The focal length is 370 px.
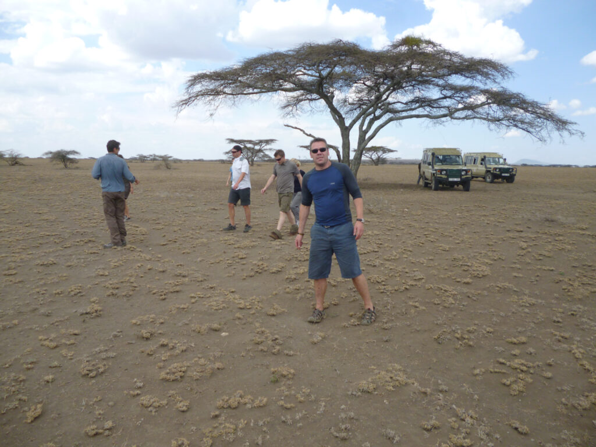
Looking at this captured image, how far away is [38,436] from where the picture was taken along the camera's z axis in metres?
2.42

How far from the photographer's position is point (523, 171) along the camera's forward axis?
141 feet

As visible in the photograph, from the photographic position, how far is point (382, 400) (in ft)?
9.18

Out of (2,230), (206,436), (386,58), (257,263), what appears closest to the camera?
(206,436)

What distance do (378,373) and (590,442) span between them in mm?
1417

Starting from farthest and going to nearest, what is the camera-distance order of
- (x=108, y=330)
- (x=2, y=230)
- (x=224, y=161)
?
1. (x=224, y=161)
2. (x=2, y=230)
3. (x=108, y=330)

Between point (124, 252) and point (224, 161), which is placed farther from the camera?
point (224, 161)

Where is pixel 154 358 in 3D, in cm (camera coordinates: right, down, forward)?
(-128, 121, 331)

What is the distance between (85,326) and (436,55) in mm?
16994

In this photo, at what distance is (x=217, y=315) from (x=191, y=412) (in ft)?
5.14

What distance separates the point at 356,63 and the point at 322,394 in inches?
611

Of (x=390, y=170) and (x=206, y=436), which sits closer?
(x=206, y=436)

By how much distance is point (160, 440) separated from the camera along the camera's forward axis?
241 centimetres

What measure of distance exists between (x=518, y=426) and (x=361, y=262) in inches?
144

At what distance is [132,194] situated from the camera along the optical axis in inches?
517

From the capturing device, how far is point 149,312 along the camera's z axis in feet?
13.8

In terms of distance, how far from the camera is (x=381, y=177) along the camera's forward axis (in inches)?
1137

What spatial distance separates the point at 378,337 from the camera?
3.75 m

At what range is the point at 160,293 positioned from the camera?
15.5 ft

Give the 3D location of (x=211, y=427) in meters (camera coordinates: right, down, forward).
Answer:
(-0.59, 1.38, 2.52)

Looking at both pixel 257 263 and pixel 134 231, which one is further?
pixel 134 231

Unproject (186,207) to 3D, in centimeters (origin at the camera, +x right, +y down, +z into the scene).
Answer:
(-334, -48, 1111)

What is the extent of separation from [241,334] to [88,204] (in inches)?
353
